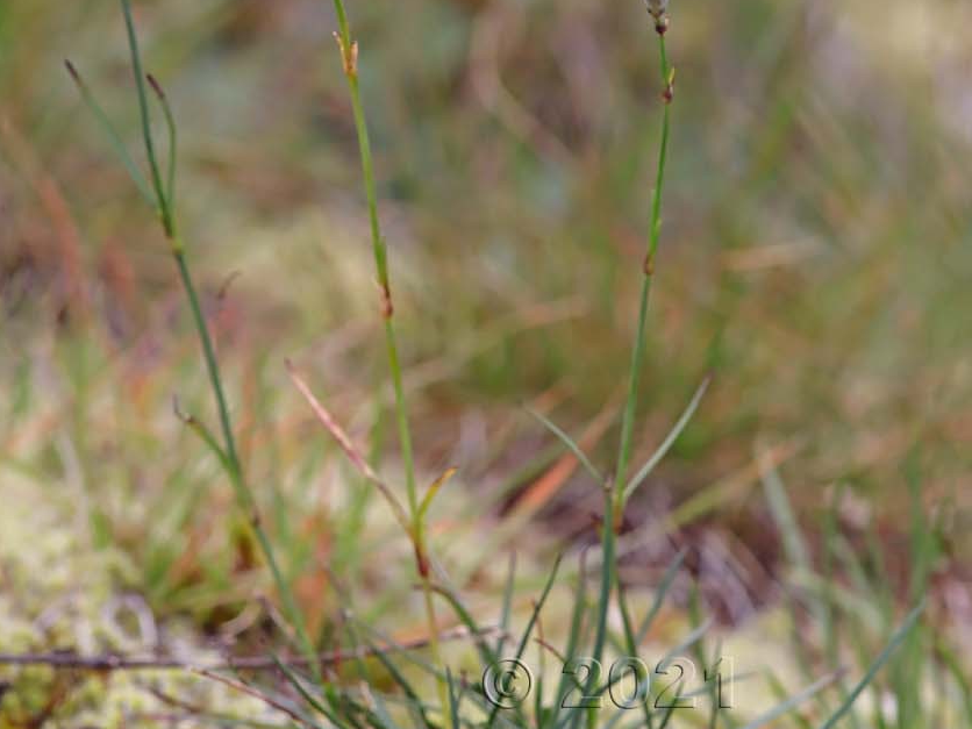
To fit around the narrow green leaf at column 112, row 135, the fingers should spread 0.2 cm.
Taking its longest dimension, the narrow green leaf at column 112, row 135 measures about 2.6 cm.
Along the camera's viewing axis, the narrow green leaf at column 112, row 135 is 34.2 cm out.
